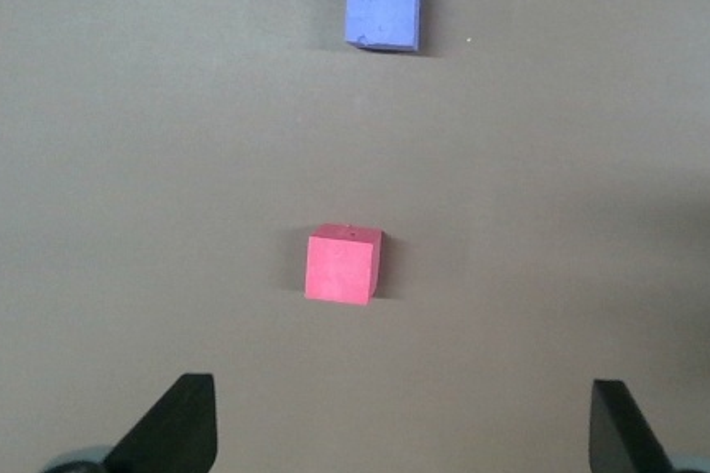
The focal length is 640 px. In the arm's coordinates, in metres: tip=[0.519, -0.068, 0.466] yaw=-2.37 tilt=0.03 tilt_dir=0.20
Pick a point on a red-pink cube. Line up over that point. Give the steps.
Red-pink cube: pixel (345, 266)
Going straight down, the gripper lands at: (447, 203)
Offset right in the image ≈ -0.093 m
Offset up in the image ≈ -0.050 m
Image right, in the arm's axes = (cos(yaw), sin(yaw)) = (cos(-2.37), sin(-2.37)) = (-0.717, -0.697)
Image up, in the arm's axes = (-sin(yaw), cos(yaw)) = (0.697, -0.717)
Move = offset right × image right + offset up × image up = -0.093 × (-0.717, -0.697) + (-0.050) × (0.697, -0.717) = (0.032, 0.101) m
Target = tip + move = (0.519, -0.068) + (0.032, 0.101) = (0.551, 0.033) m
Length of the move = √(0.032² + 0.101²) = 0.106 m
Lined up before moving (within 0.02 m)? 0.106 ≥ 0.02, so no
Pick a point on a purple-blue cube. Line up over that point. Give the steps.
Purple-blue cube: pixel (385, 13)
Going straight down, the gripper lands at: (447, 203)
Offset right in the image ≈ -0.050 m
Offset up in the image ≈ 0.177 m
Image right, in the arm's axes = (cos(yaw), sin(yaw)) = (cos(-2.37), sin(-2.37)) = (-0.717, -0.697)
Image up, in the arm's axes = (-sin(yaw), cos(yaw)) = (0.697, -0.717)
Move = offset right × image right + offset up × image up = -0.050 × (-0.717, -0.697) + 0.177 × (0.697, -0.717) = (0.159, -0.092) m
Target = tip + move = (0.519, -0.068) + (0.159, -0.092) = (0.678, -0.160) m
Length of the move = √(0.159² + (-0.092)²) = 0.184 m
Lined up before moving (within 0.02 m)? 0.184 ≥ 0.02, so no
